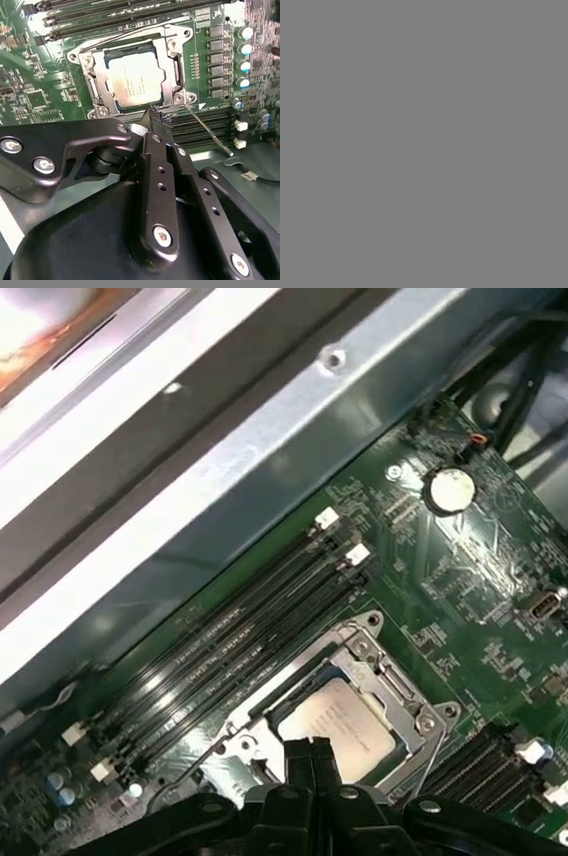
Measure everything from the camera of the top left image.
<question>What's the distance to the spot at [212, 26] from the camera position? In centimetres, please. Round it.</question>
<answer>18 centimetres.</answer>
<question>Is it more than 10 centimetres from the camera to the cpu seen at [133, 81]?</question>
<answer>Yes.</answer>
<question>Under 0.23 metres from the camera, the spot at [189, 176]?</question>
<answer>Yes.</answer>
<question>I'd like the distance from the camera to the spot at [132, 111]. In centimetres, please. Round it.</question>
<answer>21 centimetres.</answer>
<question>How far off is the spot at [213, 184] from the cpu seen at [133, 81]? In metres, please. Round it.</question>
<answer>0.12 metres.</answer>
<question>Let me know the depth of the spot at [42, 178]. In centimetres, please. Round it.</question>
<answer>7 centimetres.</answer>
